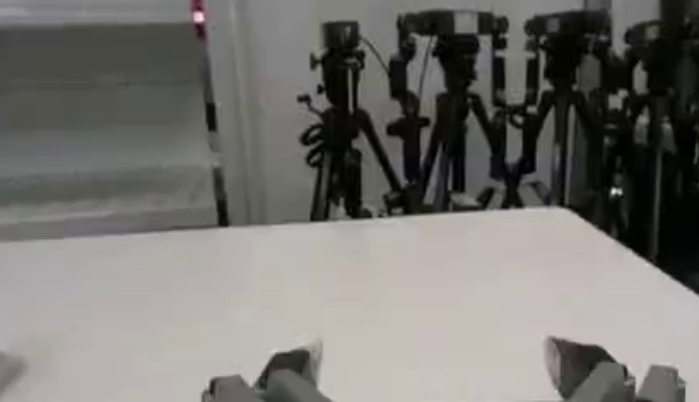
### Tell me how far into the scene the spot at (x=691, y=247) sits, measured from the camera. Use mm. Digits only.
1356

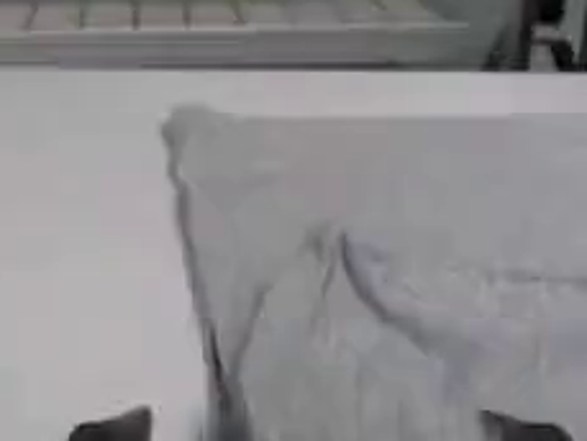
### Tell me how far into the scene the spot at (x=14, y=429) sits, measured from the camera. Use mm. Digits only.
247

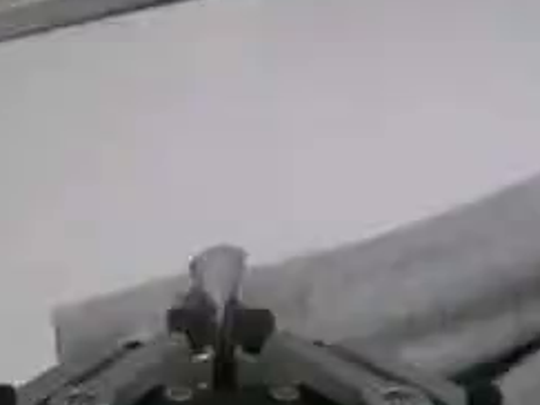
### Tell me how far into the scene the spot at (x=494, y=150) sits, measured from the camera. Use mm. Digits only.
359

